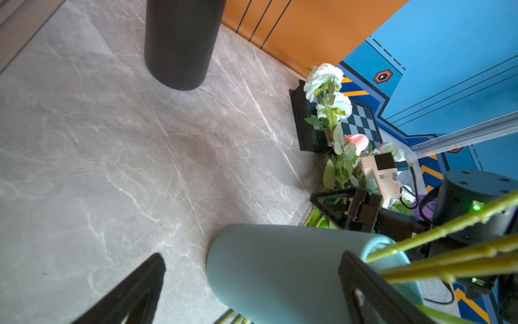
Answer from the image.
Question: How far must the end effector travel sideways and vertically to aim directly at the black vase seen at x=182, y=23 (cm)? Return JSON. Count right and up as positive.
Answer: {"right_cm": -8.6, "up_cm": 12.6}

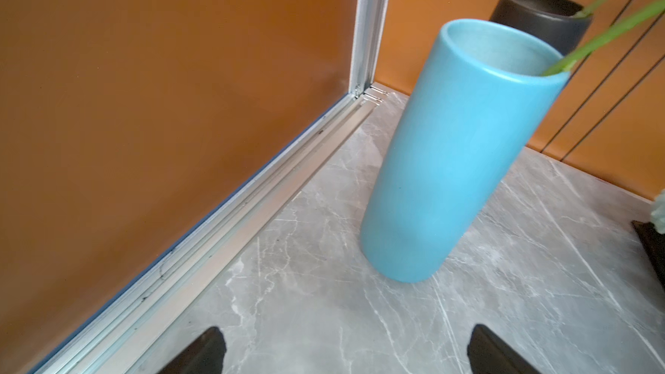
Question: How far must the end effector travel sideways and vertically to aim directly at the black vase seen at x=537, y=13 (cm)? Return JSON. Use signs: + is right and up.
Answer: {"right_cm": 14.5, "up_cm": 11.8}

